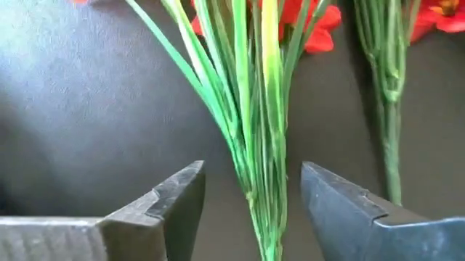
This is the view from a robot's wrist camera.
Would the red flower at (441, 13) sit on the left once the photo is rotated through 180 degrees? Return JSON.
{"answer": "yes"}

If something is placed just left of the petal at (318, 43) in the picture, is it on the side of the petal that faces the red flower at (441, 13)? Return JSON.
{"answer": "no"}

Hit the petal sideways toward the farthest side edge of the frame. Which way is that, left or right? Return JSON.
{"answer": "left"}

